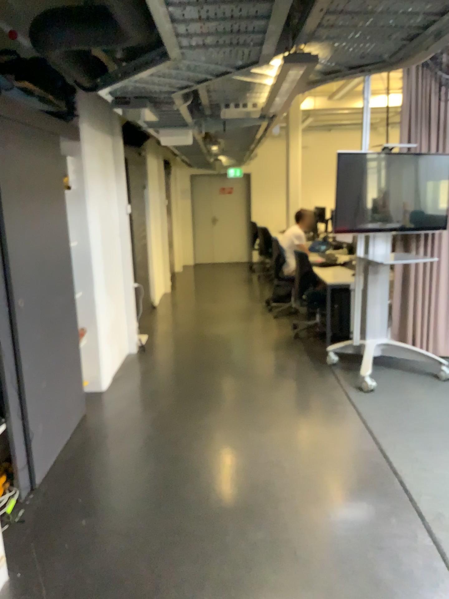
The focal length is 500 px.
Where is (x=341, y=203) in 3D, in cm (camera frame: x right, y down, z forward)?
(94, -72, 402)

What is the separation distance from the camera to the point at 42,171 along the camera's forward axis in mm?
2943

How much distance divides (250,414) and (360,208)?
1868 millimetres

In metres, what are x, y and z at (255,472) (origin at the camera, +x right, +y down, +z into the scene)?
(0.18, 1.03, 2.88)

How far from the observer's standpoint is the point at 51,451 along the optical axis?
3021mm

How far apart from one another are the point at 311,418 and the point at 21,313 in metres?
2.05

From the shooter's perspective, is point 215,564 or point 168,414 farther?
point 168,414

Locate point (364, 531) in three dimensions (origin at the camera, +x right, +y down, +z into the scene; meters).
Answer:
(0.67, 1.12, 2.37)

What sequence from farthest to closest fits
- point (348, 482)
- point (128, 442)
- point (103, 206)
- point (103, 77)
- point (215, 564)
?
1. point (103, 206)
2. point (128, 442)
3. point (348, 482)
4. point (103, 77)
5. point (215, 564)

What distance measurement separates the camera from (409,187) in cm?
419

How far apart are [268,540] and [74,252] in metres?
2.39

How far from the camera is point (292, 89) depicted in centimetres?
274

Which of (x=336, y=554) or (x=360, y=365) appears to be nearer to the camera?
(x=336, y=554)

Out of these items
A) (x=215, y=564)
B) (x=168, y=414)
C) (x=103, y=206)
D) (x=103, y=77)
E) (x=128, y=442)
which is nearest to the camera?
(x=215, y=564)

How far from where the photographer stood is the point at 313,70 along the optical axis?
235 cm

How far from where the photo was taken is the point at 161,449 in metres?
3.17

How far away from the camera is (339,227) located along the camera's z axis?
4.08 m

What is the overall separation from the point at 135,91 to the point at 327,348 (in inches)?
121

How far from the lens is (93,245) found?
12.9 ft

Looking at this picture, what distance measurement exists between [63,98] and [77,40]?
119cm

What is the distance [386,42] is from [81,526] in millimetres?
2587

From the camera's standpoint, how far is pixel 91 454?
314 cm

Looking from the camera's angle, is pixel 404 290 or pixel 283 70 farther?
pixel 404 290
